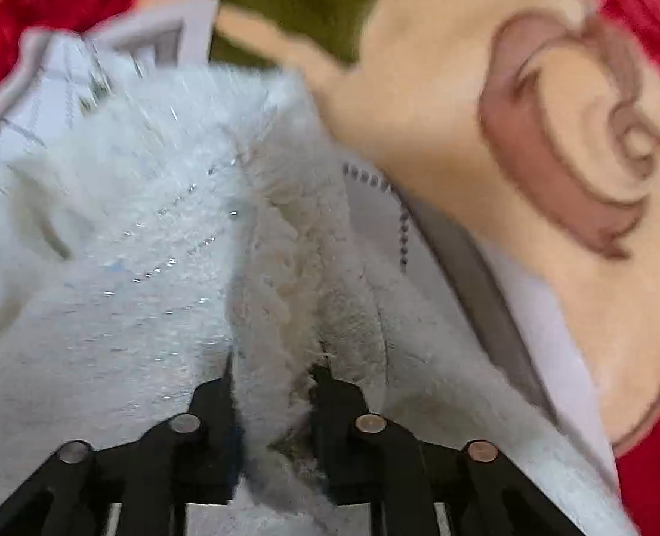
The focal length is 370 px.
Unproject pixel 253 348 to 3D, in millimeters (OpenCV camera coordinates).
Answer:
(-21, 22, 98)

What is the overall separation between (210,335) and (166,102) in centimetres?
11.6

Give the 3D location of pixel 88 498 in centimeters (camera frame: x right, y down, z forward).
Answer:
(-4.8, 4.9, 5.2)

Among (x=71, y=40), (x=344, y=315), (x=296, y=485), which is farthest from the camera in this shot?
(x=71, y=40)

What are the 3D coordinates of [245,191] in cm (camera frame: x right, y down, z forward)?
(-3.0, -2.7, 12.7)

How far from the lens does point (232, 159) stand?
0.133 metres

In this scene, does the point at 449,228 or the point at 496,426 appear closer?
the point at 496,426

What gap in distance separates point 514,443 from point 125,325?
160mm

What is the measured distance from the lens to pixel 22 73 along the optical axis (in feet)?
0.612

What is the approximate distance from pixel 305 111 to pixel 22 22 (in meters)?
0.364

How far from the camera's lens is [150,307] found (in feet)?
0.427

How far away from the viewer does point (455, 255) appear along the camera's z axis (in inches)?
6.36

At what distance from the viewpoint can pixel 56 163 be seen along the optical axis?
0.165 meters

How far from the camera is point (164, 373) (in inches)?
4.95

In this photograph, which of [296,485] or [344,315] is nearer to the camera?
[296,485]

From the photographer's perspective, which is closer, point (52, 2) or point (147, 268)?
point (147, 268)

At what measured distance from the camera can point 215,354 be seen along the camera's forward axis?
123 mm

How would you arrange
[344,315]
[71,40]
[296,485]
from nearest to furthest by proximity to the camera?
[296,485], [344,315], [71,40]

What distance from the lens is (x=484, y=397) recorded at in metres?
0.118

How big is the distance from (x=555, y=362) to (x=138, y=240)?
7.83 inches

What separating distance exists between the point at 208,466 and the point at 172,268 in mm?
83

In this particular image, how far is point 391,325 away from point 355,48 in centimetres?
15.7

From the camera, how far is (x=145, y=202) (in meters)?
0.137
